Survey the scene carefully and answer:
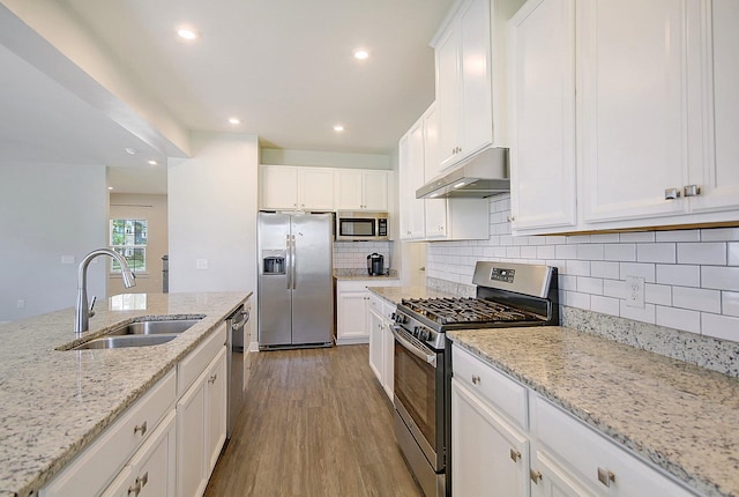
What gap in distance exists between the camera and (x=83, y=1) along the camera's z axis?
188 centimetres

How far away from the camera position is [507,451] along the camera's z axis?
1.12 metres

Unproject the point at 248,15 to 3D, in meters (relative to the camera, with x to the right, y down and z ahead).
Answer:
(-0.73, -1.41, 2.04)

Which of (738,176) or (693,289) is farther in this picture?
(693,289)

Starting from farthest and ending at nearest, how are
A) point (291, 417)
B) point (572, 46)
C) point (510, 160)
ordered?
point (291, 417), point (510, 160), point (572, 46)

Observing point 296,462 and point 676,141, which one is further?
point 296,462

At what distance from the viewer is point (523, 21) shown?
151 centimetres

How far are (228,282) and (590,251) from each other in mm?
3873

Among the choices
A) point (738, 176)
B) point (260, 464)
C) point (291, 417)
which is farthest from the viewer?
point (291, 417)

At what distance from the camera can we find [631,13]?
3.32ft

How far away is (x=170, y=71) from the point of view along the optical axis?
2670 millimetres

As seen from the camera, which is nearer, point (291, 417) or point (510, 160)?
point (510, 160)

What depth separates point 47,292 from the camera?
527cm

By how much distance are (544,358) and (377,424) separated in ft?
5.53

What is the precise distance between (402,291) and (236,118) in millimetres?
2600

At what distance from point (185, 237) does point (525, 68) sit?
13.1ft

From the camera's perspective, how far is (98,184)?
5.30 m

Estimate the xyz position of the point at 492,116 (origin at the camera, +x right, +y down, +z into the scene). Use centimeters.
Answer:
(61, -66, 167)

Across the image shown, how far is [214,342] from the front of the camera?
6.04ft

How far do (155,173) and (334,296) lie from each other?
4022 millimetres

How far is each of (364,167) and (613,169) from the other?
13.6ft

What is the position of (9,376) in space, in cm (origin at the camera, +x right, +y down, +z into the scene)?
(-111, 39, 103)

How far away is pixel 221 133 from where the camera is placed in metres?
4.12
